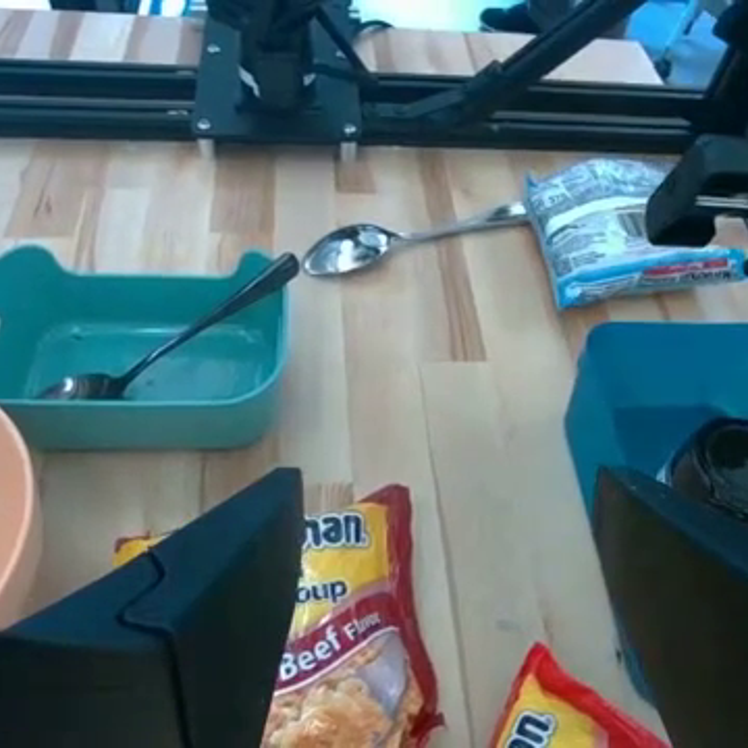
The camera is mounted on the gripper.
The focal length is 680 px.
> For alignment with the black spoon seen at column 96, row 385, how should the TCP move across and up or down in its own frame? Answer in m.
0.174 metres left, then 0.070 metres down
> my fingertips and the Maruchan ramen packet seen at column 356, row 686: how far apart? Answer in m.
0.179 metres
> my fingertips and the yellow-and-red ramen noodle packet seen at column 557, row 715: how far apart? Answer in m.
0.206 metres
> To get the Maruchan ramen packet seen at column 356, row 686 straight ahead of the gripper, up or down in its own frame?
down
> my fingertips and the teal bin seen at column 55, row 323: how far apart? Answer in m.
0.348 metres
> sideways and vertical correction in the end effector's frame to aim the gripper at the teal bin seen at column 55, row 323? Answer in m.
0.209 metres left, then 0.045 metres down
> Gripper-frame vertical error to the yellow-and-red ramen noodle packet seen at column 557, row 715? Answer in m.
0.164 metres down
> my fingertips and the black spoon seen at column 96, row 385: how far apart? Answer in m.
0.305 metres
